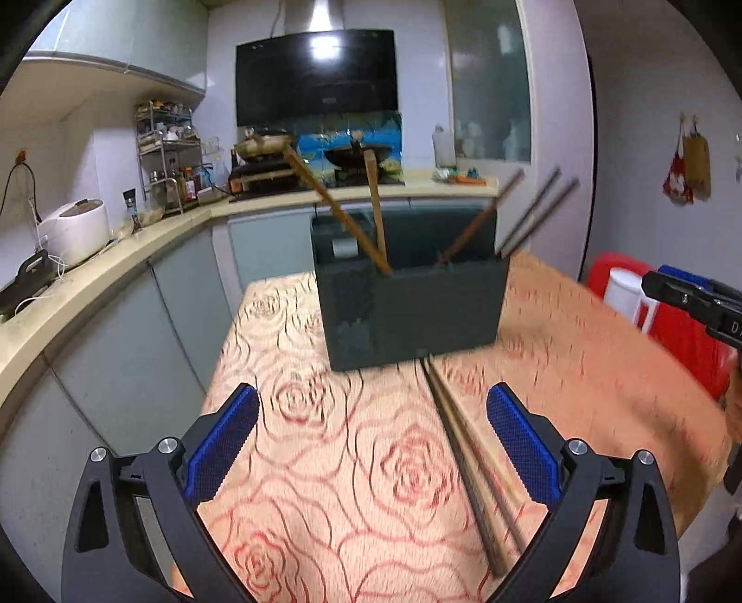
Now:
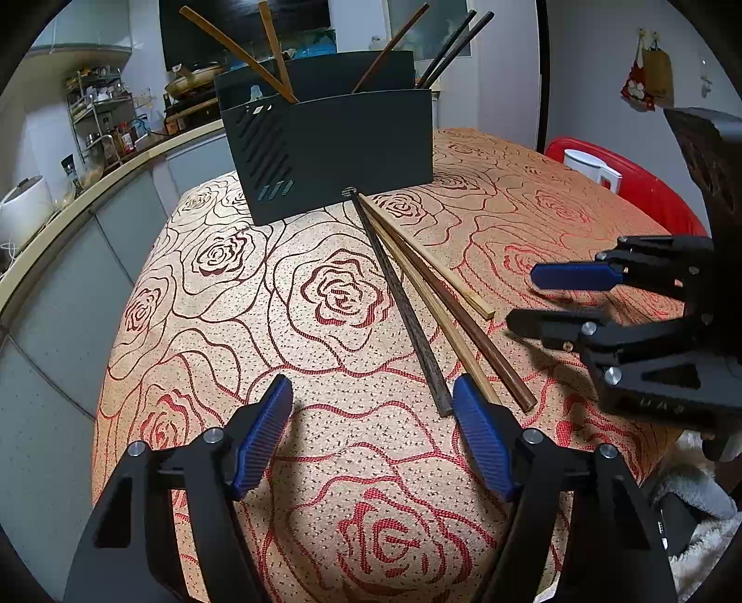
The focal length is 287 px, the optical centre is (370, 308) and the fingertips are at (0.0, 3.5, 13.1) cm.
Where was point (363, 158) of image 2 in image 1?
[440, 327]
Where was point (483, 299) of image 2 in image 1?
[520, 492]
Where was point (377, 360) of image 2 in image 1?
[438, 534]
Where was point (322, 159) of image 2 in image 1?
[404, 326]
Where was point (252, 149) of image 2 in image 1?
[342, 306]
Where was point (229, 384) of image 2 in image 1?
[322, 537]
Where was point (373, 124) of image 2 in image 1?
[455, 299]
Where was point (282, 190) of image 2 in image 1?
[361, 343]
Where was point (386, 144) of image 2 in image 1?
[462, 316]
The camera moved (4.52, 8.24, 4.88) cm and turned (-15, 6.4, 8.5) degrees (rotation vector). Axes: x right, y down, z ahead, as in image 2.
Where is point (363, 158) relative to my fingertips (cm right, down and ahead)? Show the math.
In image 1: (440, 327)
Lens distortion: too large to triangulate
Depth ≈ 26.0 cm
Right of the camera ≈ -0.7 cm
Down from the camera ≈ -15.0 cm
Offset = (right, down, depth) - fingertips = (-0.7, -15.0, 26.0) - (0.0, 3.5, 13.1) = (-0.7, -18.5, 12.9) cm
If I closed now, would that point be between the fingertips? no
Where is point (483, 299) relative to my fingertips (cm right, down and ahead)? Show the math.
In image 1: (520, 492)
Lens distortion: too large to triangulate
Depth ≈ 16.8 cm
Right of the camera ≈ 7.0 cm
Down from the camera ≈ -0.5 cm
Offset = (right, down, depth) - fingertips = (7.0, -0.5, 16.8) - (0.0, 3.5, 13.1) = (7.0, -4.0, 3.7) cm
If I closed now, would that point be between the fingertips? no
